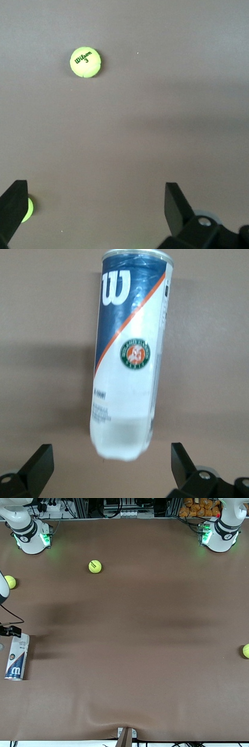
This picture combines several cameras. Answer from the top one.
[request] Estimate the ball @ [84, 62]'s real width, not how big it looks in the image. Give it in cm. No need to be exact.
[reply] 7
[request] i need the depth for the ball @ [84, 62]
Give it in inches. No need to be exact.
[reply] 20
